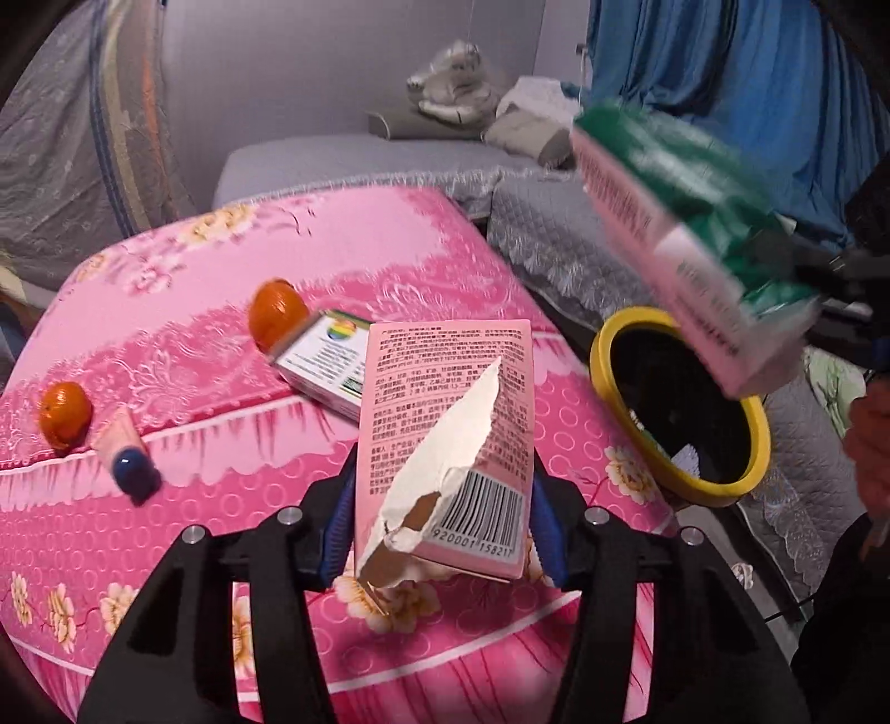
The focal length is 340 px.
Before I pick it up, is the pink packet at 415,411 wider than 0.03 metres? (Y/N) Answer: Y
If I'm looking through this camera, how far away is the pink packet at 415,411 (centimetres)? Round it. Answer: The depth is 10 centimetres.
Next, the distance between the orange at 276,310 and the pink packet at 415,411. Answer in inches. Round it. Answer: I'd say 7 inches.
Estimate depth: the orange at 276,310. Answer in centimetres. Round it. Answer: About 24 centimetres from the camera.
